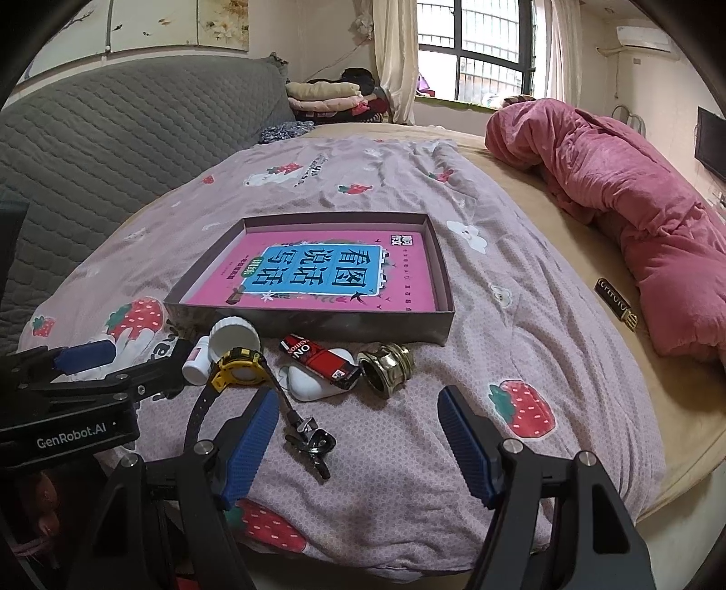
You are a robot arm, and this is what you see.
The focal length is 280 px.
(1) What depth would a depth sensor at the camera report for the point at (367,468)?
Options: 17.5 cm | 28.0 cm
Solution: 17.5 cm
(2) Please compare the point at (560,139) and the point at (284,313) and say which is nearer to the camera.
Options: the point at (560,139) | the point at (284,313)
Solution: the point at (284,313)
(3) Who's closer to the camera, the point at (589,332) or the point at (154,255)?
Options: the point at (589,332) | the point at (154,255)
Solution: the point at (589,332)
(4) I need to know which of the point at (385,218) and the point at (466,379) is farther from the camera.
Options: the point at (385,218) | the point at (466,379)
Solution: the point at (385,218)
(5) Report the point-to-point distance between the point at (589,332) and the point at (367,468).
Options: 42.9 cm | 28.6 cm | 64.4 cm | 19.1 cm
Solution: 28.6 cm
